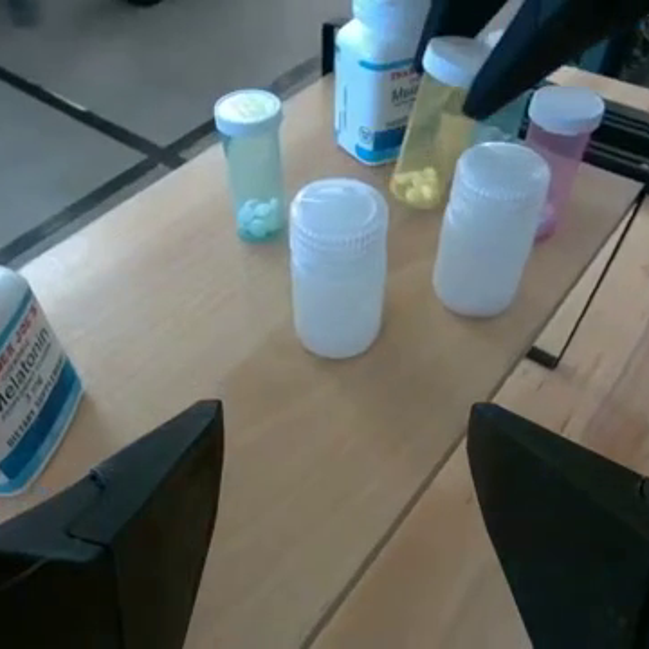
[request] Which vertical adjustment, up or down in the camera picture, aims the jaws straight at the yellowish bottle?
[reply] Up
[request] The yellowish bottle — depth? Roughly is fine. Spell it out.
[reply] Twenty-one centimetres
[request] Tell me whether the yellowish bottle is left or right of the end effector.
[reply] Right
